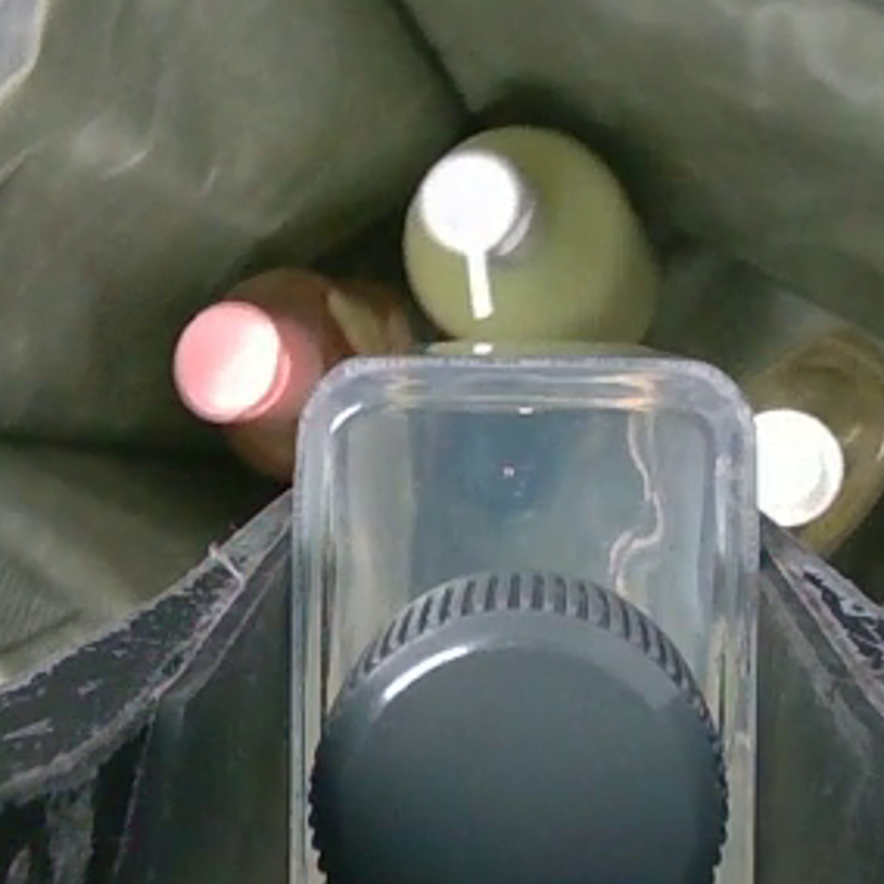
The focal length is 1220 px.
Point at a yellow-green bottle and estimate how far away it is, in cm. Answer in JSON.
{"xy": [530, 241], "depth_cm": 38.3}
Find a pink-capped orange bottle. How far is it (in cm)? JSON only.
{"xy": [241, 356], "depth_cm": 31.9}
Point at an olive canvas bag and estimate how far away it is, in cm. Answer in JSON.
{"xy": [172, 76], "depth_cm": 29.3}
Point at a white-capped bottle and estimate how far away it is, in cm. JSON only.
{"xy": [832, 424], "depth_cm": 34.3}
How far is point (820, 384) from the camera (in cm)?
35.1
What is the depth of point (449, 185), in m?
0.350
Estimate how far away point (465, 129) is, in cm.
47.0
